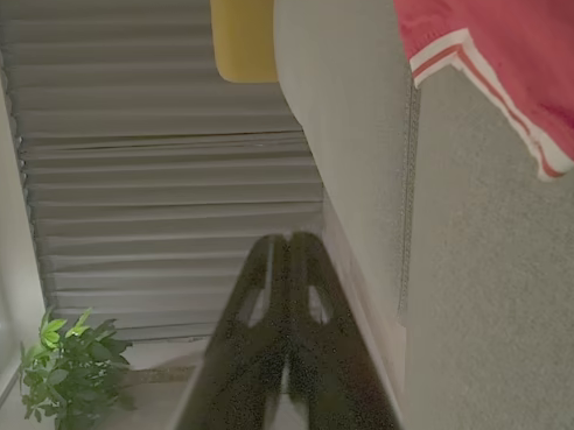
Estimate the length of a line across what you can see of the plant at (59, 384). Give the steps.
Real span ≈ 59.9 cm
Edges: (22, 387), (124, 379)
Span in pixels = sqrt((124 - 22)^2 + (387 - 379)^2) = 102 px
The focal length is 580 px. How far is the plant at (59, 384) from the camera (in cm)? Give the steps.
Distance from the camera = focal length * real span / span in pixels = 580 * 59.9 / 102 = 340.6 cm
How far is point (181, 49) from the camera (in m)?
3.590
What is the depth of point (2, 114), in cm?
366.8
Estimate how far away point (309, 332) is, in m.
0.077
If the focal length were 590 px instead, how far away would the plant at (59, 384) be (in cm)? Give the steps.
Distance from the camera = focal length * real span / span in pixels = 590 * 59.9 / 102 = 346.5 cm
